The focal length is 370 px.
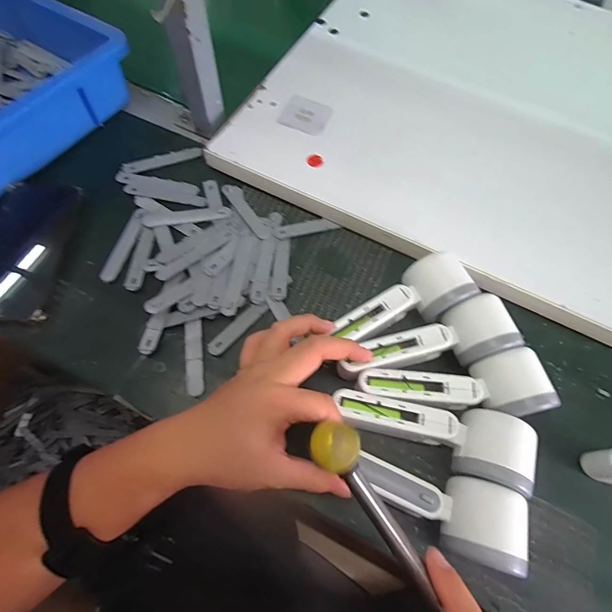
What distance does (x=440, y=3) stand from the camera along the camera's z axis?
0.588m

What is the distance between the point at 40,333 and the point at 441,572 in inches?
15.44

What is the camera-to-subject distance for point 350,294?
392mm

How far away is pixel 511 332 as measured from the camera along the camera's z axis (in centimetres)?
32.3

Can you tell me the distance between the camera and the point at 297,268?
399 millimetres

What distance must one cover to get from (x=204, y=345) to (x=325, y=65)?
409mm

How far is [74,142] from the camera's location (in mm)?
453

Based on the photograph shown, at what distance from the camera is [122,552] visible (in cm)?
28.6

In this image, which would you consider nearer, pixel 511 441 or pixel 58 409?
pixel 511 441

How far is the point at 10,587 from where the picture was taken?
25.2cm

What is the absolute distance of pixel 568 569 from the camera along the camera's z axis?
301 mm

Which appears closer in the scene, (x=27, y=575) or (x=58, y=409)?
(x=27, y=575)

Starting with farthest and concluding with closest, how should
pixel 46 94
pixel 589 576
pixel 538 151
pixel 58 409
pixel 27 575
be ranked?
1. pixel 58 409
2. pixel 538 151
3. pixel 46 94
4. pixel 589 576
5. pixel 27 575

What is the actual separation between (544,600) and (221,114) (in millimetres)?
580

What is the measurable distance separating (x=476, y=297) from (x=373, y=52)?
425 mm

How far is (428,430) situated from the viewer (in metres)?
0.298

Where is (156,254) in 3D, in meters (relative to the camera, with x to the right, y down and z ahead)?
(-0.159, -0.054, 0.390)

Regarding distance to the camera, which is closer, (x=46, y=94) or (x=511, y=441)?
(x=511, y=441)

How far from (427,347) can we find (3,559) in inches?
13.76

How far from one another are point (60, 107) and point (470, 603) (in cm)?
57.3

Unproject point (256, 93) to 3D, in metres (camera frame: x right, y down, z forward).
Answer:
(-0.063, -0.271, 0.467)

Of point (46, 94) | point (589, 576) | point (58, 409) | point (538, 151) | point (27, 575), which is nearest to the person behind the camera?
point (27, 575)

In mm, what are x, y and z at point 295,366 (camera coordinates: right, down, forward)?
(-8, 47, 287)
